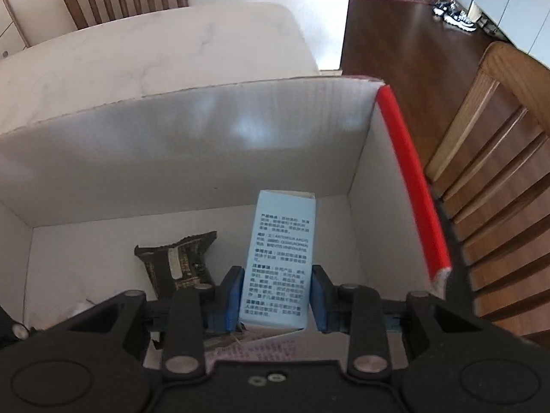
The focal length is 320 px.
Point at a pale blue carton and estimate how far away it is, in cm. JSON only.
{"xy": [279, 256], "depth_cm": 13.8}
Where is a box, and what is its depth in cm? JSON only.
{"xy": [155, 154], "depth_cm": 17.3}
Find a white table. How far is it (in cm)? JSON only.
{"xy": [134, 51], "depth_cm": 34.2}
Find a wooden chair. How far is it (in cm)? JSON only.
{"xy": [541, 184], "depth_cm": 36.0}
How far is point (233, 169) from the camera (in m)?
0.195
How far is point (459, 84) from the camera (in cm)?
143.9
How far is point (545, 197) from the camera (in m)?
1.030
